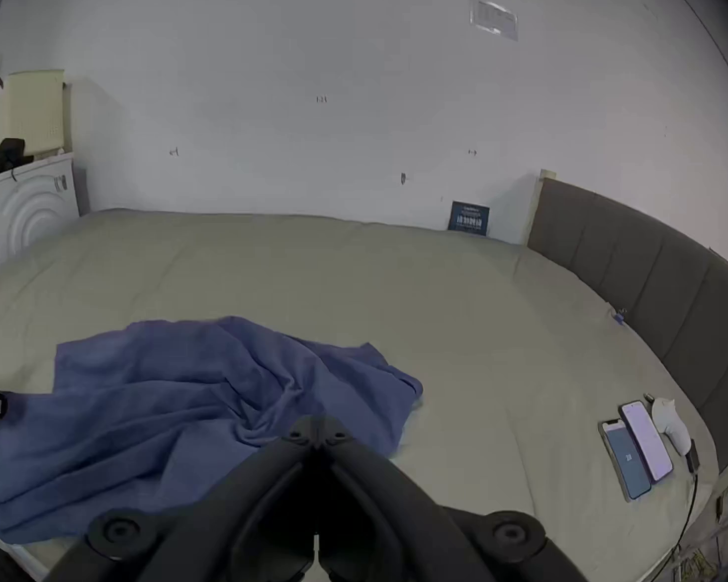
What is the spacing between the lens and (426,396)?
35.2cm

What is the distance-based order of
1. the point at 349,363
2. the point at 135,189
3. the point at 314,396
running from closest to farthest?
the point at 314,396, the point at 349,363, the point at 135,189

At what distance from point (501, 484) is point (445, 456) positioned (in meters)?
0.077

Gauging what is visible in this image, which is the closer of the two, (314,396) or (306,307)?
(314,396)

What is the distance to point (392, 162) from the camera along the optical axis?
40.93 inches

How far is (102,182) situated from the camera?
943 millimetres

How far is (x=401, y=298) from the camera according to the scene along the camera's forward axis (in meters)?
0.562

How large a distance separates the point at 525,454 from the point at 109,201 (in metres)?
1.783

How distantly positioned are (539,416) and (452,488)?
0.182 m

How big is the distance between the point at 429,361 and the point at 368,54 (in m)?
1.079

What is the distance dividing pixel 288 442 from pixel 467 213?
1221 mm

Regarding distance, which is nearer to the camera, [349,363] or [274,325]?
[349,363]

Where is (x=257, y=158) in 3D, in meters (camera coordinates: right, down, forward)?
(-0.409, -0.534, 0.995)

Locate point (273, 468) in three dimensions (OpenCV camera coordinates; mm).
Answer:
(-25, 52, 69)

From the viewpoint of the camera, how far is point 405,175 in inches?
42.01

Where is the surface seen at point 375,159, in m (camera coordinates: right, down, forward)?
(0.055, -0.509, 1.031)

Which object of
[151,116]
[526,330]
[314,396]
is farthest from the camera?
[151,116]

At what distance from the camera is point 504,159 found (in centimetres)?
103.7

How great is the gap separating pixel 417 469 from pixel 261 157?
112.7cm

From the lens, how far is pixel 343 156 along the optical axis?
3.339 ft

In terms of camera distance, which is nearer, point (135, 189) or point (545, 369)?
point (545, 369)

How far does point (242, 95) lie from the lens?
86.5cm

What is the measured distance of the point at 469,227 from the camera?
1173 mm
